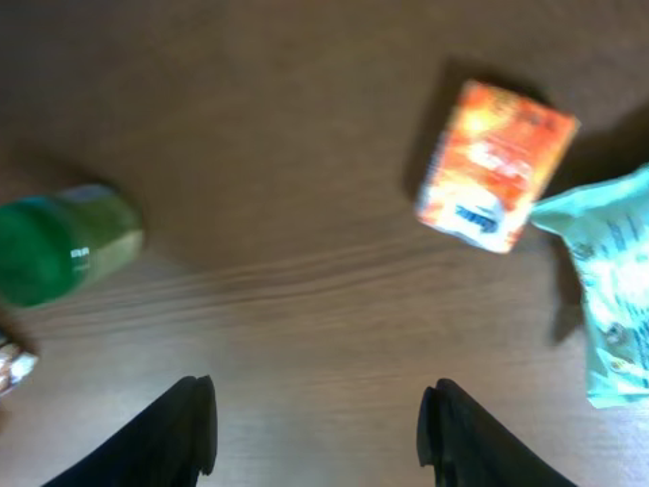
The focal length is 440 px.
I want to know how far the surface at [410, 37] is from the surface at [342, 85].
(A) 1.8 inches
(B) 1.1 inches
(A) 1.8 inches
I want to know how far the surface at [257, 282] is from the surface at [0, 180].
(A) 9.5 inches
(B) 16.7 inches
(A) 9.5 inches
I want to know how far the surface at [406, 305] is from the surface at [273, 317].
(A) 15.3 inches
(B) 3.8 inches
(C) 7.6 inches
(B) 3.8 inches
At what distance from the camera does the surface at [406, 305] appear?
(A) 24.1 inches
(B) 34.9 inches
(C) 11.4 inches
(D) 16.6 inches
(C) 11.4 inches
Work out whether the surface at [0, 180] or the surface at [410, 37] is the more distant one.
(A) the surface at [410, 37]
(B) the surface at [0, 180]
(B) the surface at [0, 180]
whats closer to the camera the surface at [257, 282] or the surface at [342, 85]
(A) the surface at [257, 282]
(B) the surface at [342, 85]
(B) the surface at [342, 85]
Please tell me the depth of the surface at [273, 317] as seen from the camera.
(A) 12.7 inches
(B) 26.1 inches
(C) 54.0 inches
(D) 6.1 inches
(A) 12.7 inches
